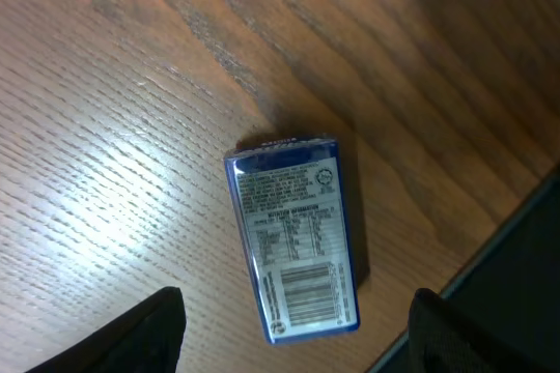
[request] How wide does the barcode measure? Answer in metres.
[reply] It measures about 0.018 m.
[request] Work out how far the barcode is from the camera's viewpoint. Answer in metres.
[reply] I'd estimate 0.123 m.
